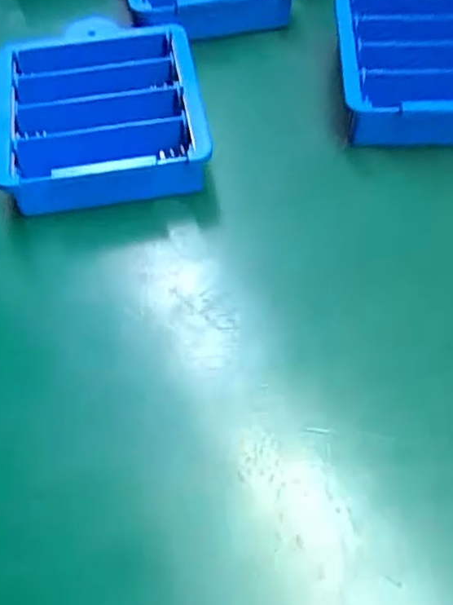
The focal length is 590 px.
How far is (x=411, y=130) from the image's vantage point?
0.19 meters

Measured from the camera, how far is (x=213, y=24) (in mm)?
227

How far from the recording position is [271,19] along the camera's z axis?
23.1cm

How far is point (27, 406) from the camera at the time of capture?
91.7 cm

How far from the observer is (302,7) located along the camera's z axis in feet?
0.80

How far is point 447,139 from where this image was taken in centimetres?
19.1

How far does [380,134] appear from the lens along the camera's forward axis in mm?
191

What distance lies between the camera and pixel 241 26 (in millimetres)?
233
